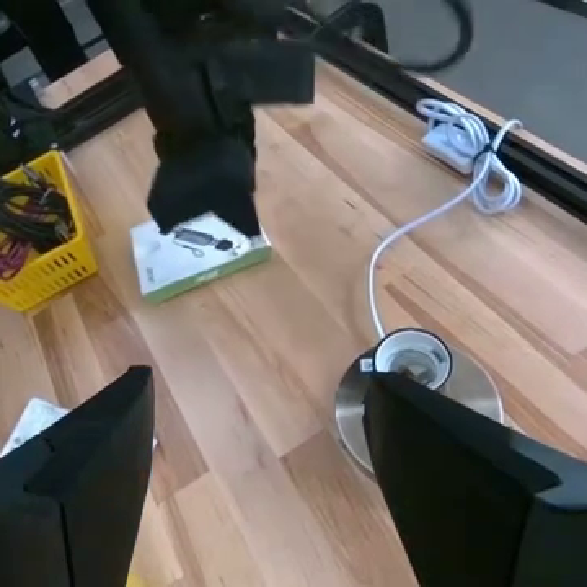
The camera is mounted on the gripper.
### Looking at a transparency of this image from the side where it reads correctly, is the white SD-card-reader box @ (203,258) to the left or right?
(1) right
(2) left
(2)

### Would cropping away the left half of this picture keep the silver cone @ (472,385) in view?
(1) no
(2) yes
(2)

